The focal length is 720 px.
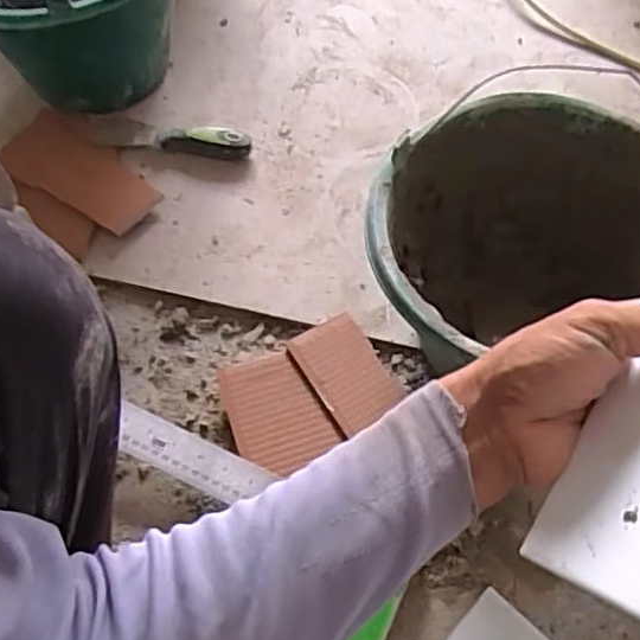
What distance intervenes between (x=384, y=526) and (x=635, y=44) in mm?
832

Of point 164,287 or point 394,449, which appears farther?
point 164,287

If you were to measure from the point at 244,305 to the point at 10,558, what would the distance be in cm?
45.7

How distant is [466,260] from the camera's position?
0.727 meters

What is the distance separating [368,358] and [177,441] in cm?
19.0

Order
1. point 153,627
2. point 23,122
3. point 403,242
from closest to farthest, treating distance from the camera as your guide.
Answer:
point 153,627 < point 403,242 < point 23,122

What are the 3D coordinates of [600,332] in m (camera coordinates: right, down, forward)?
(0.114, 0.005, 0.290)

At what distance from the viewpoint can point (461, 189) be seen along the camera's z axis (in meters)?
0.694

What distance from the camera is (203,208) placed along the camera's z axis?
772 mm

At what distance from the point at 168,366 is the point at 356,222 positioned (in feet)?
0.808

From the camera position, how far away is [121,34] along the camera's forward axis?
728 mm

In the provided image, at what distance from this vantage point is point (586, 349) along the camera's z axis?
0.289 metres

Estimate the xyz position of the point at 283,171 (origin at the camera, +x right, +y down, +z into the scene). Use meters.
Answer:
(-0.040, -0.167, 0.799)

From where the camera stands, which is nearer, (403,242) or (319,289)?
(403,242)

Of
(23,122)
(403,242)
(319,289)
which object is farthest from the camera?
(23,122)

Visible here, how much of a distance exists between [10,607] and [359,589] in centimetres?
13.7

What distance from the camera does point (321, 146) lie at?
81.8 centimetres

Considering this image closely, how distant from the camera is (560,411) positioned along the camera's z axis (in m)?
0.300

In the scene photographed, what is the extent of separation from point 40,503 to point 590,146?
1.728 ft

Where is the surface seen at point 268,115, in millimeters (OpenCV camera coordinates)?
(-60, -240, 836)

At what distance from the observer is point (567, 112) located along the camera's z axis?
60.9 cm

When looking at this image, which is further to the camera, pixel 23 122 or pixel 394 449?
pixel 23 122

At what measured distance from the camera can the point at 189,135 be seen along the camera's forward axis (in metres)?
0.795
